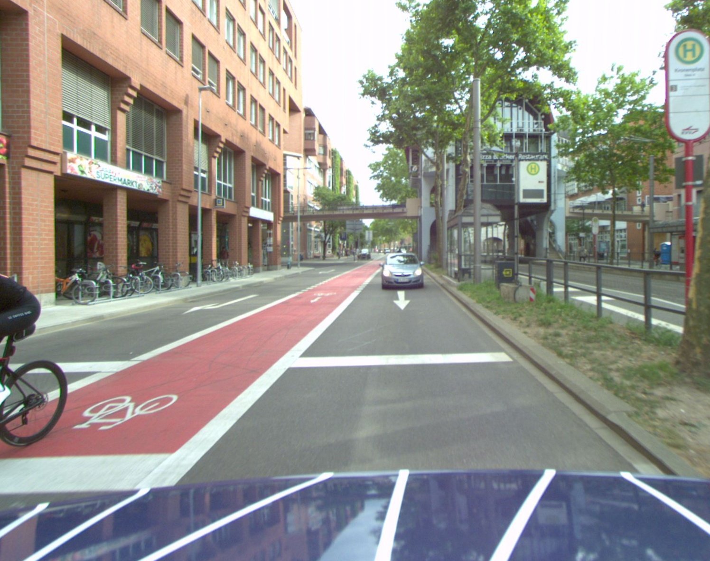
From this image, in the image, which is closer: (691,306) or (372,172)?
(691,306)

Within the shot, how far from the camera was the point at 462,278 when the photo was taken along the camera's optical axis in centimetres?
1782

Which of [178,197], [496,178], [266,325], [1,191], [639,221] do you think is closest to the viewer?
[266,325]

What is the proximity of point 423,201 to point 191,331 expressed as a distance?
34.9 m

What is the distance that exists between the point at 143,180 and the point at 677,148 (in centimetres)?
1684

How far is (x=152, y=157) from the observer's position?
17916 mm

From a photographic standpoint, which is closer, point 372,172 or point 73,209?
point 73,209

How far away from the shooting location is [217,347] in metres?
8.26

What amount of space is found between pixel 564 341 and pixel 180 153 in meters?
17.3

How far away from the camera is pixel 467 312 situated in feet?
35.5

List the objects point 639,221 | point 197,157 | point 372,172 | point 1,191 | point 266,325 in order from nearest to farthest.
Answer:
point 266,325 → point 1,191 → point 197,157 → point 639,221 → point 372,172

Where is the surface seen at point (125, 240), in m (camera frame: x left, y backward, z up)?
(7.87, -16.11, 1.43)

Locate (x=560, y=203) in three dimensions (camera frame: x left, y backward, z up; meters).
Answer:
(-20.62, -40.53, 7.60)

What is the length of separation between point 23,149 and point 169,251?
7.81 metres

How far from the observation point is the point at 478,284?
1456 centimetres

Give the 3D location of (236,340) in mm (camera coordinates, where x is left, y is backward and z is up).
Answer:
(2222, -8798, -1146)

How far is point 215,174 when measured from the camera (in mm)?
23144

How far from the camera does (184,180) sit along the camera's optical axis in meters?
19.0

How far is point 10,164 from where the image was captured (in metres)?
11.5

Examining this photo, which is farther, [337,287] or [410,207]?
[410,207]

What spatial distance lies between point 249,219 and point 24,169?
61.0ft

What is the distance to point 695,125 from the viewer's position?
15.2ft

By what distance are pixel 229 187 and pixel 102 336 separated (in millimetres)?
17238
